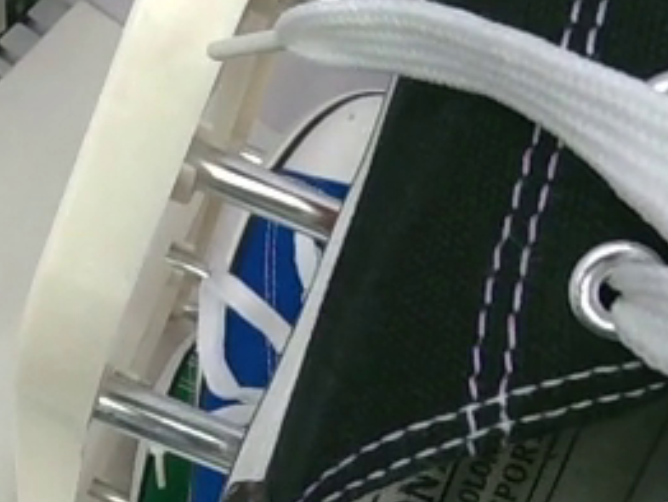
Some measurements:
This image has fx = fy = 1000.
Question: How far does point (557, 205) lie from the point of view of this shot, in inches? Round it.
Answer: 5 inches

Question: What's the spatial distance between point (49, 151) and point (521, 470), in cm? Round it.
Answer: 53 centimeters

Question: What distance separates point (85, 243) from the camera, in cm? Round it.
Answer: 17 centimeters

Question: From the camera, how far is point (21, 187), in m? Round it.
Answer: 0.59 meters

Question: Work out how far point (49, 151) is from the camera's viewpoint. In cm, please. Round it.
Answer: 61 centimeters

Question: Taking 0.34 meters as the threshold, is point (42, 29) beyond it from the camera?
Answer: Yes

